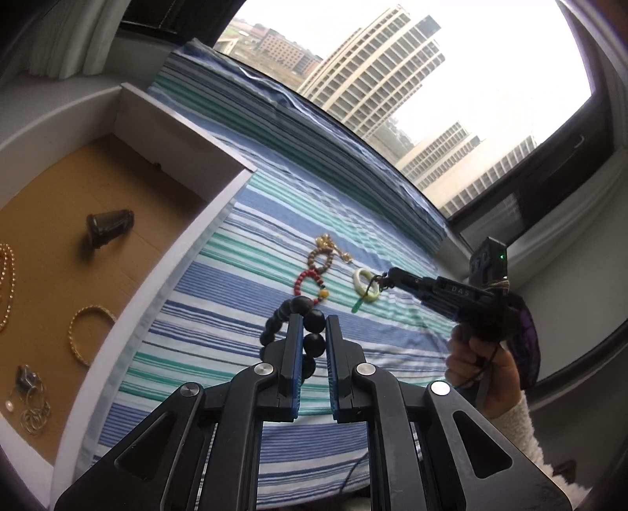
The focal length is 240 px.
whats closer to the camera point (162, 281) or point (416, 331)
Tell me briefly.
Pretty sure it's point (162, 281).

whats closer to the camera point (484, 358) or point (234, 59)
Tell me briefly.
Pretty sure it's point (484, 358).

whats closer to the camera point (369, 321) or point (279, 140)
Tell me briefly.
Pretty sure it's point (369, 321).

how far away is point (434, 372) from the camera in this shot
Tell me briefly.
It's about 530mm away.

Give me the direct distance from point (234, 59) to point (369, 321). Tell me briefly.
Best guess: 804mm.

